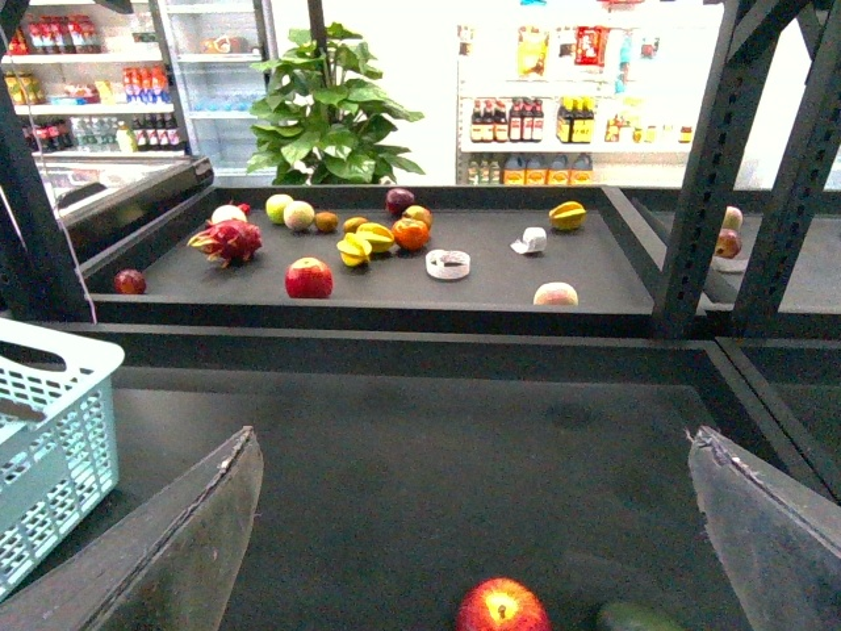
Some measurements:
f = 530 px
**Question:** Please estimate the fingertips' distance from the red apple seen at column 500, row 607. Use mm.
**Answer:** about 425 mm

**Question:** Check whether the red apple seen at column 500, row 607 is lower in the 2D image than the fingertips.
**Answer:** yes

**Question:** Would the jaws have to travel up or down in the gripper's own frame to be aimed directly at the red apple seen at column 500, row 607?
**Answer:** down

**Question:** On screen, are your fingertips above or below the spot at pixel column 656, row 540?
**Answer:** above

